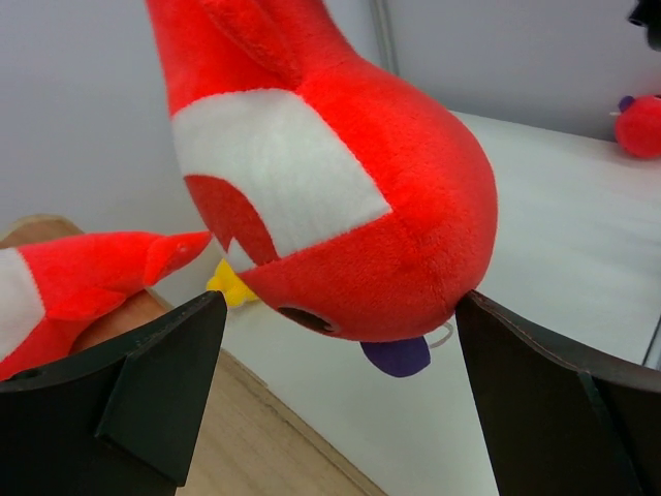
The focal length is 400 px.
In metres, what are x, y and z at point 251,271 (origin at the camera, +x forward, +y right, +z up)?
(0.123, -0.026, -0.007)

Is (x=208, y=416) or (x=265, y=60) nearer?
(x=265, y=60)

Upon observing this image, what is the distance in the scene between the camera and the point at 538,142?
870 mm

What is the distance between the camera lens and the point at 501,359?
0.107 meters

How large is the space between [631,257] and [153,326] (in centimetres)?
78.0

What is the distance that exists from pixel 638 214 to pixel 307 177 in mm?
814

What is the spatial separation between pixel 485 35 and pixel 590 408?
0.956 m

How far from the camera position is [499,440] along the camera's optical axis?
0.109 meters

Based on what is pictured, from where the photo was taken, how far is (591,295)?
0.649 metres

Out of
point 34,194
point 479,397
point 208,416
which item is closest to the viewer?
point 479,397

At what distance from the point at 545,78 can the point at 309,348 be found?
733 millimetres

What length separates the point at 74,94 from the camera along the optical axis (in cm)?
54.8

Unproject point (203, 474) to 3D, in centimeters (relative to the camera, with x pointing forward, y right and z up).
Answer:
(22.3, -7.3, -12.6)

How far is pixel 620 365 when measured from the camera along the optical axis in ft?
0.260

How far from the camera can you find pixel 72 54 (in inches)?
20.85

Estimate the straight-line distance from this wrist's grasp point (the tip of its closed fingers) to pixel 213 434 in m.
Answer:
0.144

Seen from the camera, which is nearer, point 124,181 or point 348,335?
point 348,335

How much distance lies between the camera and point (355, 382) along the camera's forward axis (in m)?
0.668

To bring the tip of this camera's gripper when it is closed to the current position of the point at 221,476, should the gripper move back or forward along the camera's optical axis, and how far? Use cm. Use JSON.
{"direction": "forward", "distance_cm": 7.1}

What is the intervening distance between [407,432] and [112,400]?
1.964 feet

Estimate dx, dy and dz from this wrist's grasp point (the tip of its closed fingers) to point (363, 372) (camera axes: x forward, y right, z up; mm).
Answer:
(525, 45, -188)

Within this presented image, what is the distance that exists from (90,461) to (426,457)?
1.950 feet

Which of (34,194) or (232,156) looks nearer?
(232,156)

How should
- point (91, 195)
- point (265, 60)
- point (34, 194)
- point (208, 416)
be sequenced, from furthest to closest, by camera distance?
point (91, 195) > point (34, 194) > point (208, 416) > point (265, 60)

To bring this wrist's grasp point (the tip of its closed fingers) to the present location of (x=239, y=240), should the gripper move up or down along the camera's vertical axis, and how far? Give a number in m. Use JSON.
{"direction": "up", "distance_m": 0.022}

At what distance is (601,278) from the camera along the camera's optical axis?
660 mm

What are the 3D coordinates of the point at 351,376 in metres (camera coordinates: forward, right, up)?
(0.676, 0.027, -0.214)
